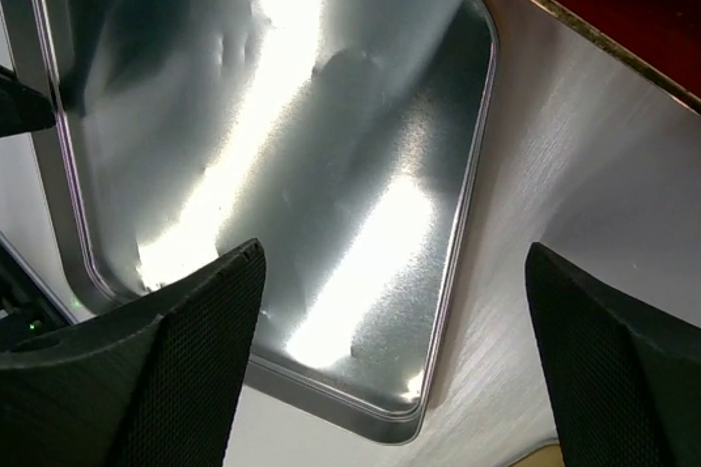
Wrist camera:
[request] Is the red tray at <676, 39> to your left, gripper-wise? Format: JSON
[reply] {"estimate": false}
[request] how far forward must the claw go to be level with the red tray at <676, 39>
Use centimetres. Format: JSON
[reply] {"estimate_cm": 1.1}
